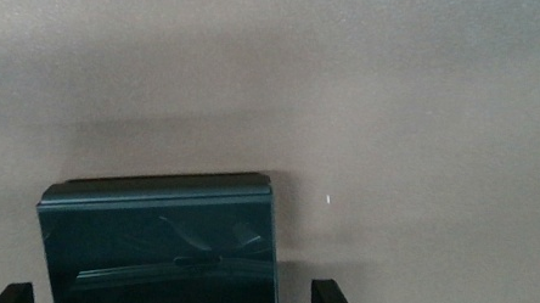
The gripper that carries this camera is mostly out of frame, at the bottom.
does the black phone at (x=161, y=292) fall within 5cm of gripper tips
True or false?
true
